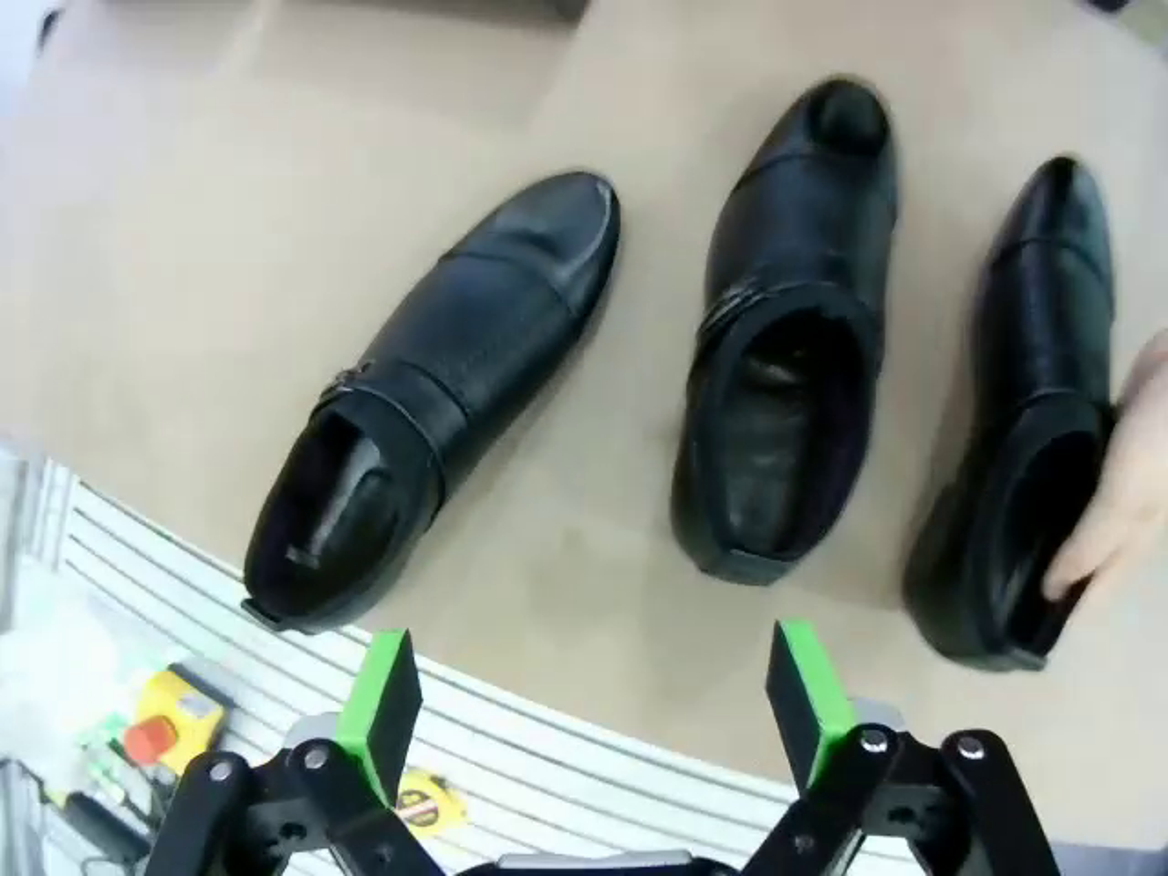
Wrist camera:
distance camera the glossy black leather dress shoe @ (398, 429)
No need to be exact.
10 in
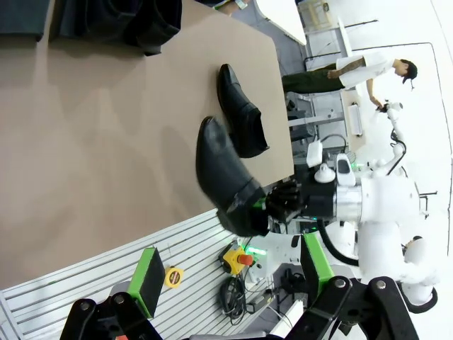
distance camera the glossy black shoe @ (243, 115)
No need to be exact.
26 in
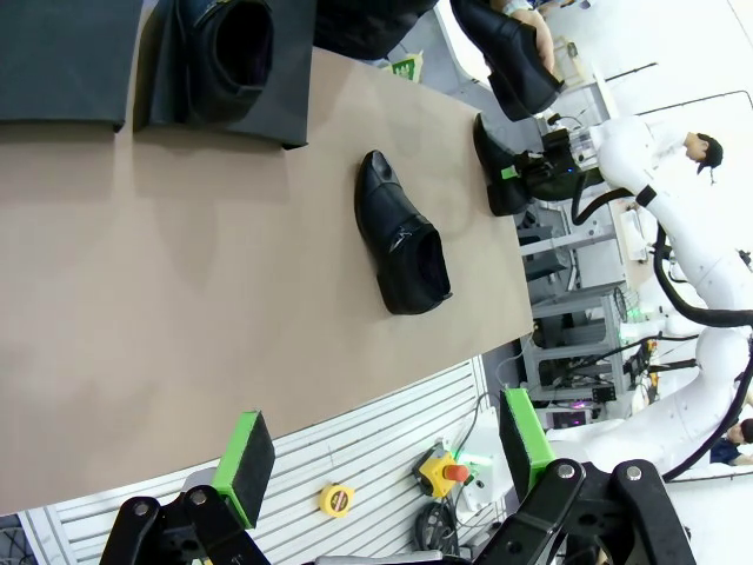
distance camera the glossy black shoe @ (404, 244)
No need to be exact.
24 in
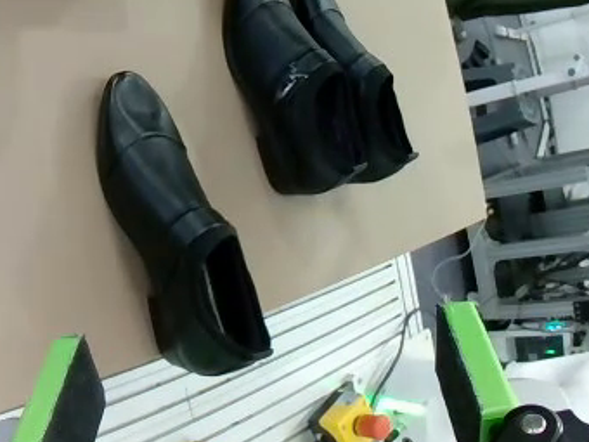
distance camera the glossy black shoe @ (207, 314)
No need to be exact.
19 in
